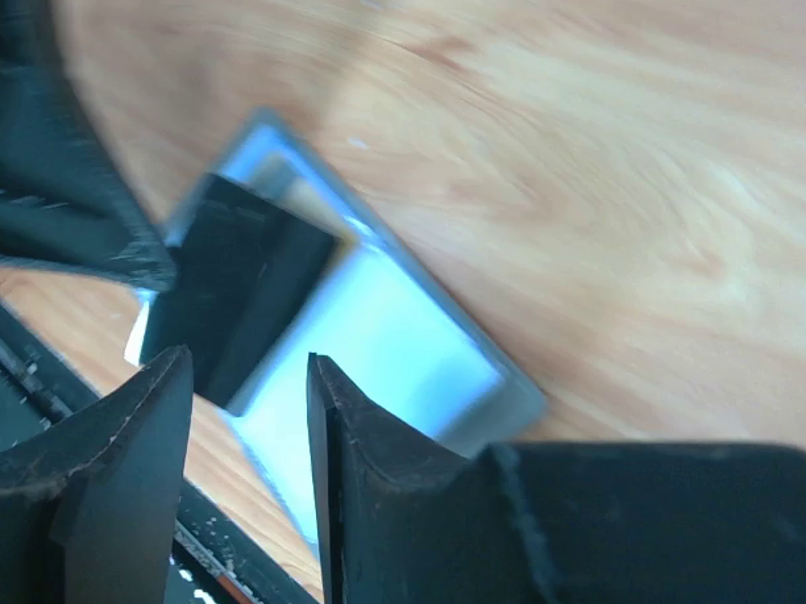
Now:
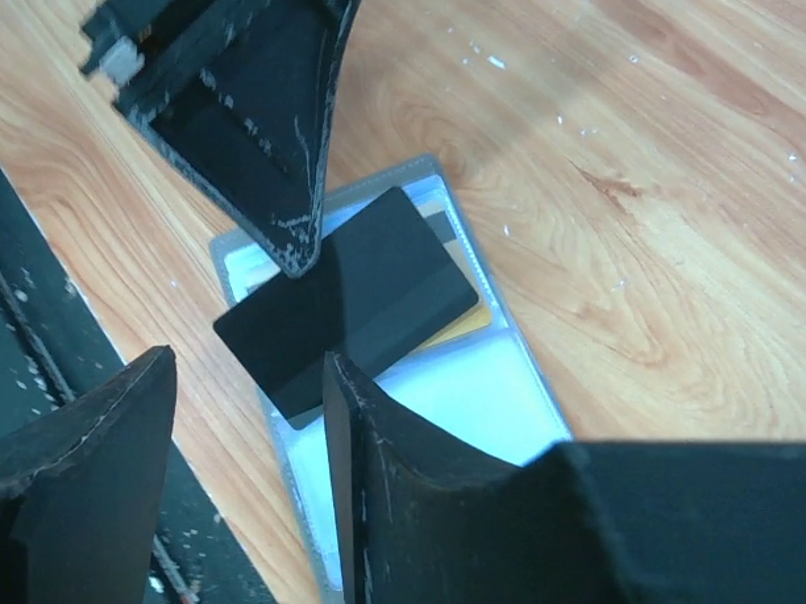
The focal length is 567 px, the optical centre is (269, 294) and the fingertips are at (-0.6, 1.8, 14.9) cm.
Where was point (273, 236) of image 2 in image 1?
[120, 269]
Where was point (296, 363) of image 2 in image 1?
[210, 359]
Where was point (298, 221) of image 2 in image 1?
[129, 248]
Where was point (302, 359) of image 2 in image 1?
[214, 353]
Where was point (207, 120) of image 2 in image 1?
out of view
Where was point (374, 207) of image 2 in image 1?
[207, 201]
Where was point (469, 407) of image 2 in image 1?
[364, 335]
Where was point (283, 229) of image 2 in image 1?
[120, 261]
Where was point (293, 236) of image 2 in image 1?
[133, 262]
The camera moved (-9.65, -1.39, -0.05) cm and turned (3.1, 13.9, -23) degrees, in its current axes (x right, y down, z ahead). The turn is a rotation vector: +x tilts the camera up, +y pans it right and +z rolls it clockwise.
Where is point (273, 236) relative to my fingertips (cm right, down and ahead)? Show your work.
Same point in image 1: (120, 269)
Lens distortion: small
Without the rotation = (120, 269) rotated by (-3.1, -13.9, 23) degrees = (-17, 208)
Shift in x = -17 - 273 = -290 px
Pixels from centre = -17 - 269 = -286 px
Depth = (focal length * move right - pixels from centre * move ahead) / shift = (567 * (-9.65) - (-286) * (-0.05)) / (-290) = (-5471.55 - 14.3) / (-290) = -5485.85 / (-290) = 18.9 cm
Right of the camera = (x - centre x) * depth / focal length = (273 - 269) * 18.9 / 567 = 0.1 cm
Down from the camera = (y - centre y) * depth / focal length = (236 - 294) * 18.9 / 567 = -1.9 cm
From the fingertips = (right, down, depth) - fingertips = (0.1, -1.9, 18.9) - (-0.6, 1.8, 14.9) = (0.7, -3.7, 4.0) cm
Between the fingers? no
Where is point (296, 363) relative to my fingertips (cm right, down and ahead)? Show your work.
Same point in image 1: (210, 359)
Lens distortion: small
Without the rotation = (210, 359) rotated by (-3.1, -13.9, 23) degrees = (38, 336)
Shift in x = 38 - 296 = -258 px
Pixels from centre = 38 - 269 = -231 px
Depth = (focal length * move right - pixels from centre * move ahead) / shift = (567 * (-9.65) - (-231) * (-0.05)) / (-258) = (-5471.55 - 11.55) / (-258) = -5483.1 / (-258) = 21.3 cm
Right of the camera = (x - centre x) * depth / focal length = (296 - 269) * 21.3 / 567 = 1.0 cm
Down from the camera = (y - centre y) * depth / focal length = (363 - 294) * 21.3 / 567 = 2.6 cm
From the fingertips = (right, down, depth) - fingertips = (1.0, 2.6, 21.3) - (-0.6, 1.8, 14.9) = (1.6, 0.8, 6.4) cm
Between the fingers? no
